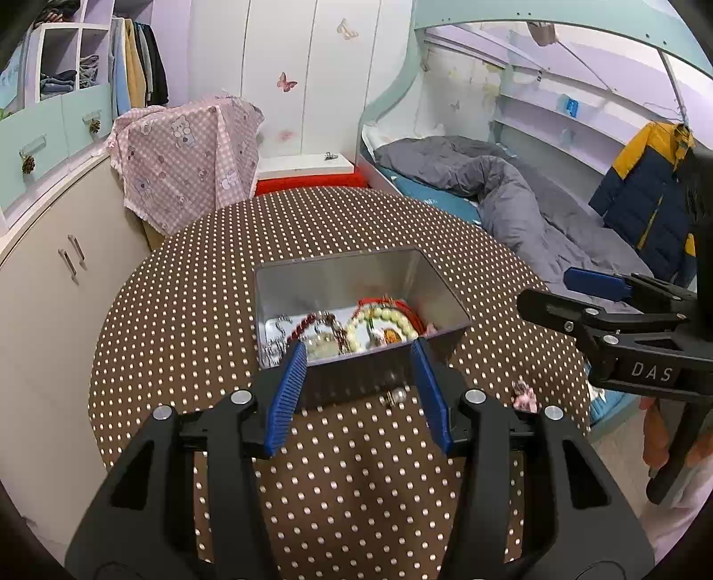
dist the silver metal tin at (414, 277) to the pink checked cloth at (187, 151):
98.1 centimetres
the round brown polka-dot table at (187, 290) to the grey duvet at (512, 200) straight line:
98.4 centimetres
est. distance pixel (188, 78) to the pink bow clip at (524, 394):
187.2 centimetres
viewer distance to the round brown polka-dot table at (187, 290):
25.9 centimetres
